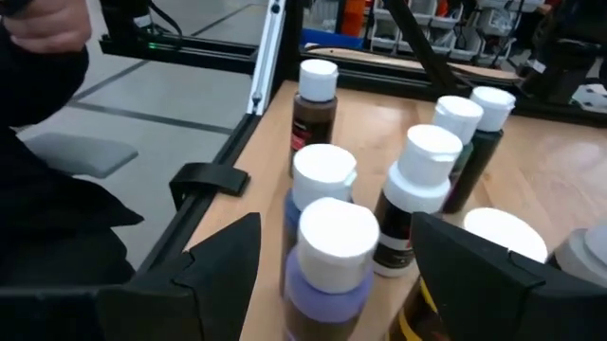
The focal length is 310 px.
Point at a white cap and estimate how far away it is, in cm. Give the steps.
Location: (338, 237)
Edges: (323, 290), (346, 201)
Size in pixels = √((346 - 323)² + (290 - 201)²) = 92 px
Actual size ≈ 3.1 cm
Depth = focal length · actual size / size in pixels = 310 · 3.1 / 92 = 10.4 cm
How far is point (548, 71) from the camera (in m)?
0.385
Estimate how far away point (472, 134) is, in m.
0.190
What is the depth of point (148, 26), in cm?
45.8
